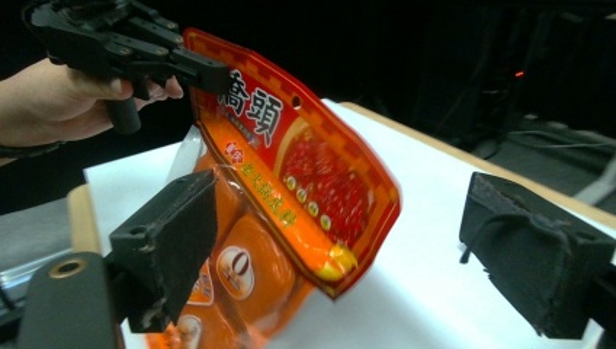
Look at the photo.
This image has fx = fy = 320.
Between the point at (204, 175) and the point at (474, 140), the one that comes first in depth is the point at (204, 175).
Checking the point at (416, 201) against the point at (506, 163), the one with less depth is the point at (416, 201).
The point at (474, 140) and the point at (506, 163) sit about 0.20 meters from each other.
The distance between the lens and the point at (109, 149) is 1.20 meters.
The distance between the camera and the point at (583, 125) comes out to 1.80 meters.
